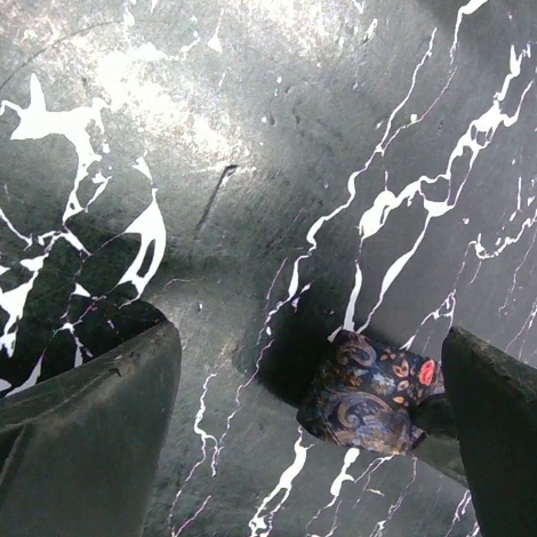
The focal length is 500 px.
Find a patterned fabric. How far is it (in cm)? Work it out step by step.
Pixel: (374, 381)
Opposite edges: (354, 447), (389, 348)
Span in the image = √((389 − 354)² + (447 − 348)²) = 105 px
True span ≈ 3.6 cm
Distance from the camera = focal length × true span ÷ span in the image = 500 × 3.6 ÷ 105 = 17.1 cm
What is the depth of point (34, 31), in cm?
10.7
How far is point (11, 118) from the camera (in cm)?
10.9
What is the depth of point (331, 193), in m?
0.172
